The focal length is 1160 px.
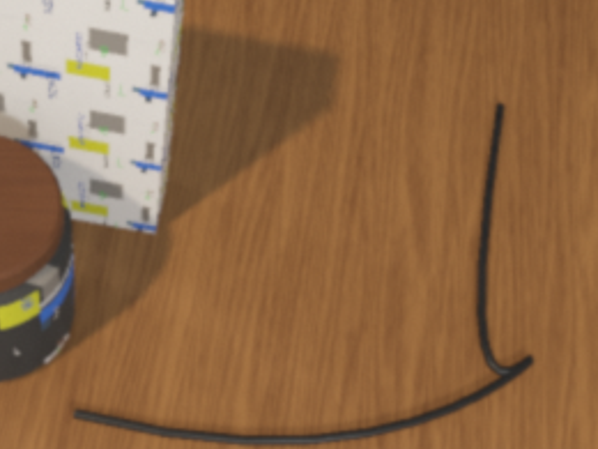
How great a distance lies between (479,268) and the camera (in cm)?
64.3

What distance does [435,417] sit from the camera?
59.3 cm

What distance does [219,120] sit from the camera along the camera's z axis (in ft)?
2.21

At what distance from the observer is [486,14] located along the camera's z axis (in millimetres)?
747

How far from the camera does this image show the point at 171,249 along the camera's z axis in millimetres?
625
